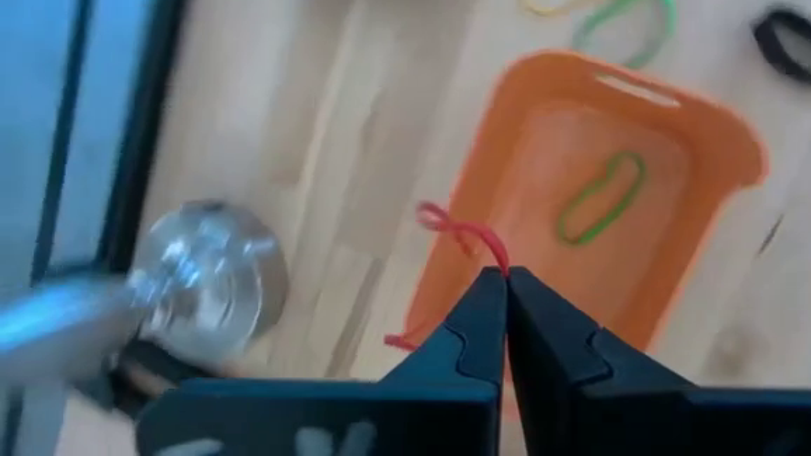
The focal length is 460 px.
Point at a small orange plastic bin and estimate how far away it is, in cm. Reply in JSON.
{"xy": [578, 111], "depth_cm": 31.0}
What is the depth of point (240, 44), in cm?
37.2
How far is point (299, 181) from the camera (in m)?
0.370
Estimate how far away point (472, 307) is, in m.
0.081
